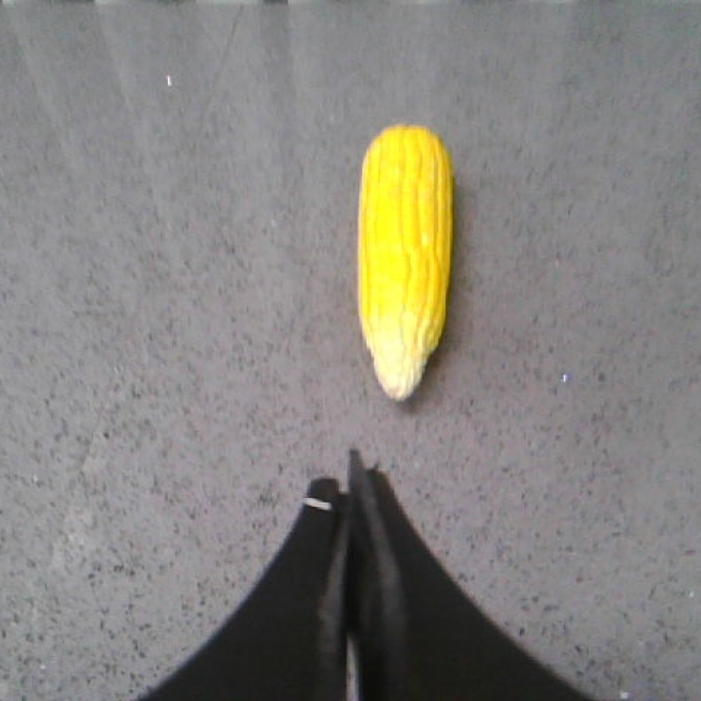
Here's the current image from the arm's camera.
Q1. Find: distance between gripper tips and the corn at x=406, y=193. Round it.
A1. 28 cm

